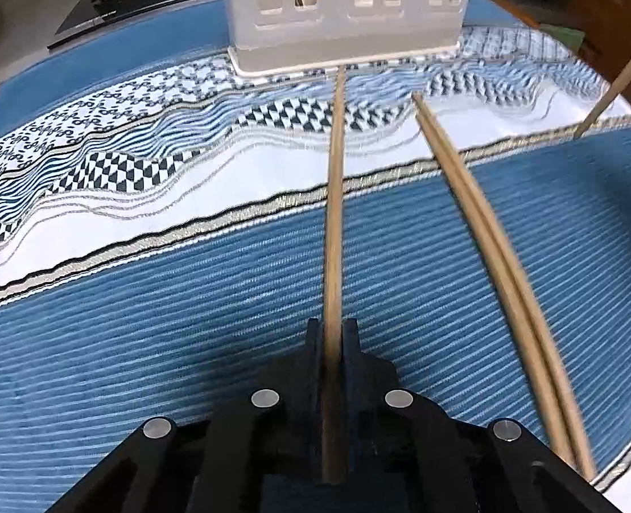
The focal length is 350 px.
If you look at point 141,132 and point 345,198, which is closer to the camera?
point 345,198

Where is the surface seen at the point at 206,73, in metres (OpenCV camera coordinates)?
(-0.080, -0.129, 0.219)

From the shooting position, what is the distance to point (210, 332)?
132 millimetres

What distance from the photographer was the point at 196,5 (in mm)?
310

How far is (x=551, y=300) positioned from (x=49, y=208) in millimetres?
273

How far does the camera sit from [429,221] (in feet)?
0.52

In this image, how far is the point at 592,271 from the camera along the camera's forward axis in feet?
0.48

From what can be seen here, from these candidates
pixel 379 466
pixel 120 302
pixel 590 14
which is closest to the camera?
pixel 379 466

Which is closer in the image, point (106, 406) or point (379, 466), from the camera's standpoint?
point (379, 466)

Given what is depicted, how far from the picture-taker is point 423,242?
0.15 metres

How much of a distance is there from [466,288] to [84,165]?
221 millimetres

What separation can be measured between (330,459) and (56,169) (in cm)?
22.2

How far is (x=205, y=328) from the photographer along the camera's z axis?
0.13 m

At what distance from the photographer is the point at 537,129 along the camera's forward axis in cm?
19.6

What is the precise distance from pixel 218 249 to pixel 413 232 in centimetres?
8.8

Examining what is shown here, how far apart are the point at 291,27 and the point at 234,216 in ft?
0.44

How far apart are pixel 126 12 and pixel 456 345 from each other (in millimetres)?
556

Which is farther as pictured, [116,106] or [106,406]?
[116,106]

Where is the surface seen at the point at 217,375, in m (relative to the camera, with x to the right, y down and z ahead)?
(-0.038, 0.045, 0.124)

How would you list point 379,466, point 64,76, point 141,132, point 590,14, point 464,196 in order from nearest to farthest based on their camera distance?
point 379,466 < point 464,196 < point 141,132 < point 64,76 < point 590,14

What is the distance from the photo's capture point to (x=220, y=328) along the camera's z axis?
0.13 metres

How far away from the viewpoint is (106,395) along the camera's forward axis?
117 mm

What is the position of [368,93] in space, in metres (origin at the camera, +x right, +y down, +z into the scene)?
(0.034, -0.105, 0.206)
